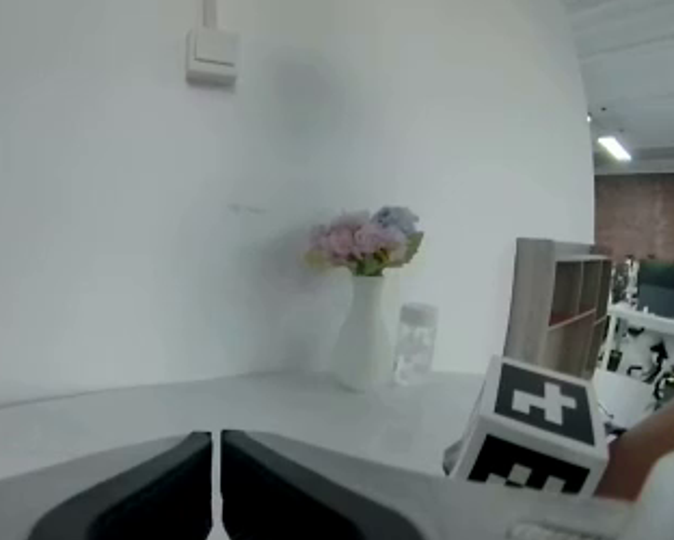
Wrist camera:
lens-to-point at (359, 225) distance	556 mm
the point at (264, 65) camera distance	555 mm
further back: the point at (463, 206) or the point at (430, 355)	the point at (463, 206)
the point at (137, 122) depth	434 mm
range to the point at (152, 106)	445 mm
